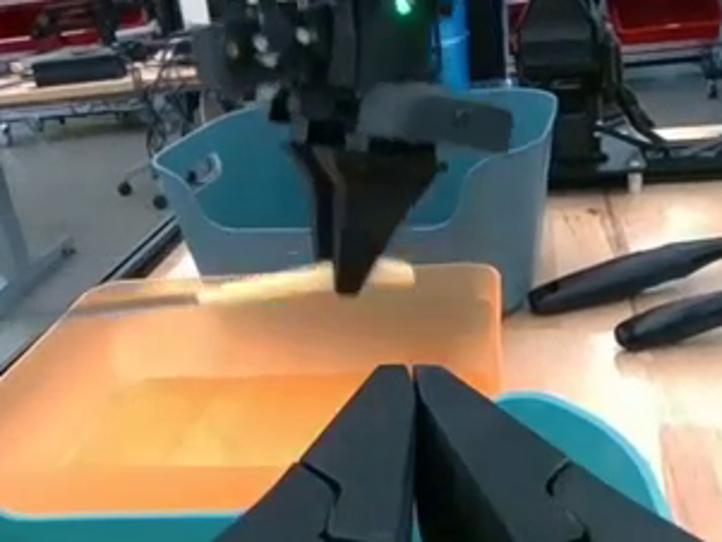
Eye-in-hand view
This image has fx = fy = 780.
### Let me know the depth of pixel (569, 197).
72.3 cm

### Let me know the depth of pixel (253, 85).
33.0 cm

### Let me know the depth of pixel (372, 353).
48.2 cm

### Let me know the depth of pixel (92, 322).
48.4 cm

### Let me know the depth of pixel (394, 440).
8.0 cm

### Let me know the depth of pixel (653, 454).
38.7 cm

### Please tell me the depth of pixel (677, 276) as seen from the camera.
54.3 cm

